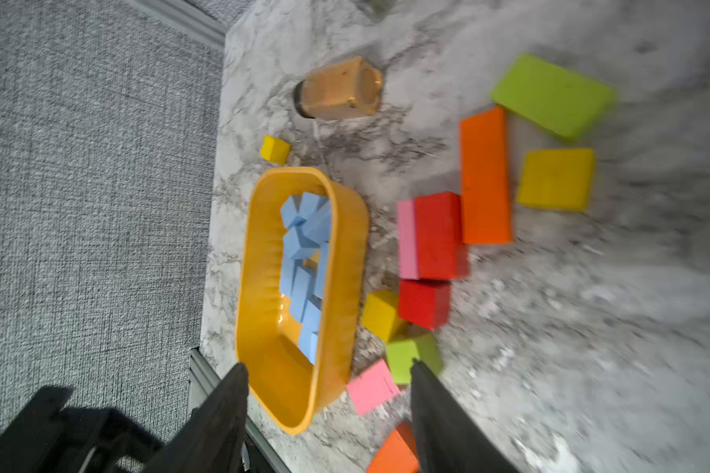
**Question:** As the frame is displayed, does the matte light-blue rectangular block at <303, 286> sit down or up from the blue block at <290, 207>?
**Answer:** down

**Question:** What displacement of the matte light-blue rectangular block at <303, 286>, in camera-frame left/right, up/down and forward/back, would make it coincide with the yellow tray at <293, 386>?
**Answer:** 1.1 centimetres left, then 10.8 centimetres down, then 1.5 centimetres back

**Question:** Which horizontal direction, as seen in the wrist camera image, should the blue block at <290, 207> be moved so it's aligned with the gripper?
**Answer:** right

